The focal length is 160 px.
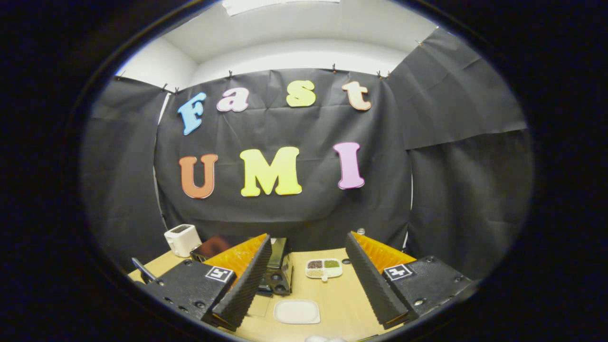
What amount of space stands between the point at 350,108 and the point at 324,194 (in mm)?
680

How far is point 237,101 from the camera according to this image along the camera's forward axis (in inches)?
33.07

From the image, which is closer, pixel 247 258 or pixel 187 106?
pixel 247 258

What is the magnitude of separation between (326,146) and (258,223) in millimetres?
652

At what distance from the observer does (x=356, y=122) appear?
2.978 feet

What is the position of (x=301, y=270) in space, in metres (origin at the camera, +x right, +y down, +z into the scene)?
(-0.016, 0.499, 0.561)

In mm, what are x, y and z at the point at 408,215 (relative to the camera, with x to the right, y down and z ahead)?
(735, 337, 860)

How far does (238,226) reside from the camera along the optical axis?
0.79m

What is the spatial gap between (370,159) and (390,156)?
158mm

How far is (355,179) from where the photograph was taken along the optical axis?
862 mm

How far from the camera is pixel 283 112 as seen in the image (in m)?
0.88

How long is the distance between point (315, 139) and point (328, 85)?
518mm

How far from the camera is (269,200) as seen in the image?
2.724 ft

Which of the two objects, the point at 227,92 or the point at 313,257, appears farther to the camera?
the point at 227,92

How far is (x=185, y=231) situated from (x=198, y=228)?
185 mm

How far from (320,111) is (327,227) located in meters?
0.82

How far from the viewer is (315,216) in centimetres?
83.1

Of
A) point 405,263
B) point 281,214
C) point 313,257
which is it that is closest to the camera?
point 405,263

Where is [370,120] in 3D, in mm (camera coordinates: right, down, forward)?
(436, -411, 893)

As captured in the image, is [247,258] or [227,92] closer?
[247,258]

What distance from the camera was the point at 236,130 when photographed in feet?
2.75

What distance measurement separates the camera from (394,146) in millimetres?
890

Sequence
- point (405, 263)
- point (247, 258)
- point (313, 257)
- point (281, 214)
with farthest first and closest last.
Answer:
1. point (281, 214)
2. point (313, 257)
3. point (247, 258)
4. point (405, 263)
